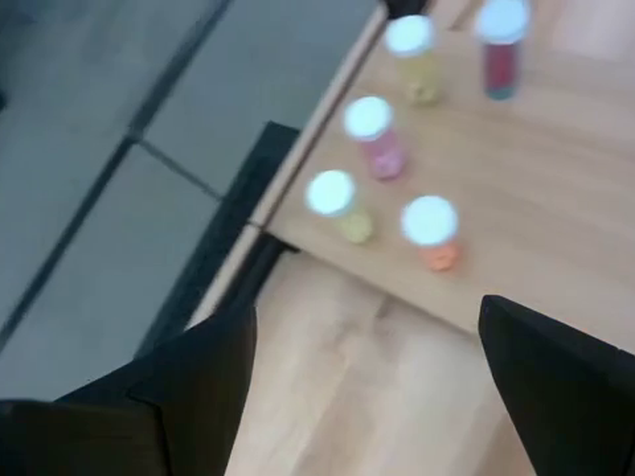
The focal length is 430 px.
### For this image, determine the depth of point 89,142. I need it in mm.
Maybe 1859 millimeters.

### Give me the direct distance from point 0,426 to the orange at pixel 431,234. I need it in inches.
I'd say 7.5 inches.

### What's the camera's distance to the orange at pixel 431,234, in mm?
208 millimeters, roughly.

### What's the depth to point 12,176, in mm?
Approximately 1975 millimeters.

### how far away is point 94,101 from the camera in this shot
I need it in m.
I'd estimate 1.942 meters.

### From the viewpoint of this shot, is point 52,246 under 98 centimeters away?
no

